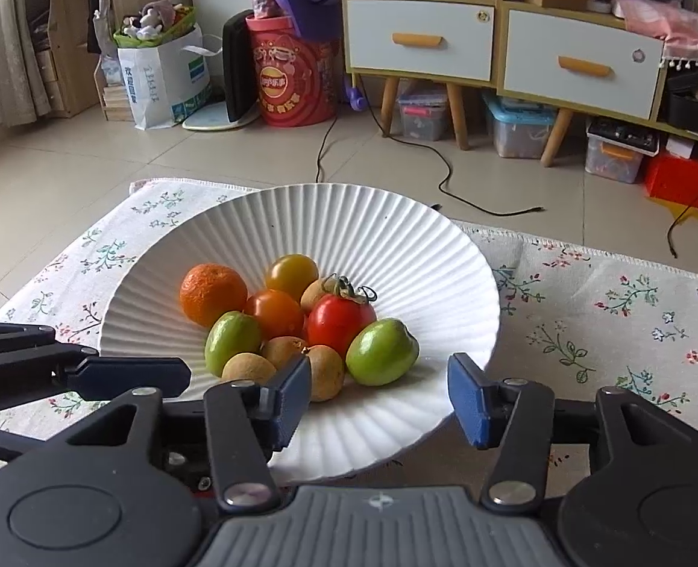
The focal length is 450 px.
### Which sits further from the lens, the spot at (504,43) or the spot at (153,123)?
spot at (153,123)

### Depth reading at the spot at (519,3)? Report lengths in millimetres. Leave out the unit.
757

### I'm trying to figure out if the spot at (179,108) or the spot at (136,217) is closer to the camera. Which?
spot at (136,217)

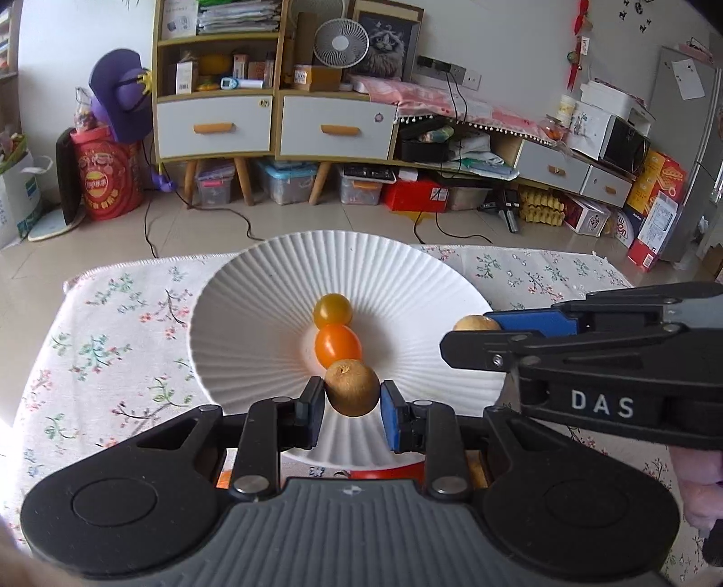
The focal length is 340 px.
### Which sits further from the lens, the spot at (272,328) or the spot at (82,195)?
spot at (82,195)

### Depth reading at the spot at (564,170)? Report lengths in millimetres. Leave out the unit.
1167

### I'm trying to figure out if the spot at (320,255) or the spot at (262,210) is closer to the camera. Which?
spot at (320,255)

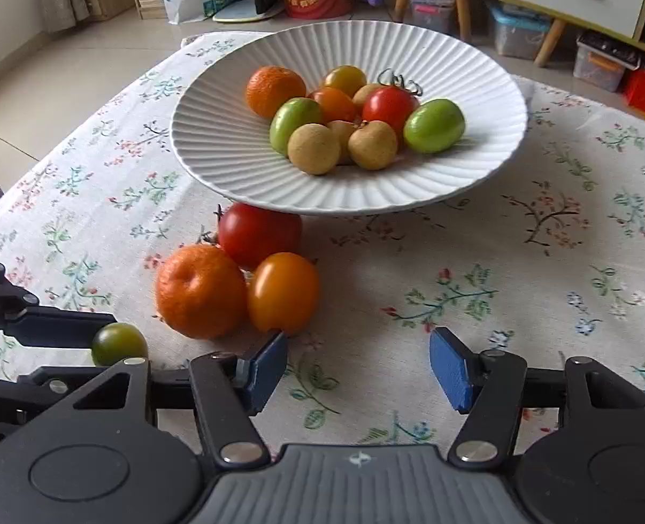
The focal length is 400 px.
### Which sits further from the lens, the spot at (223,365) or the spot at (535,502)?
spot at (223,365)

### Depth reading at the spot at (577,115)? Report lengths in millimetres. Leave out the unit.
240

### I'm trying to figure out if the spot at (362,184) or the spot at (165,391) is closer to the camera. Which?
spot at (165,391)

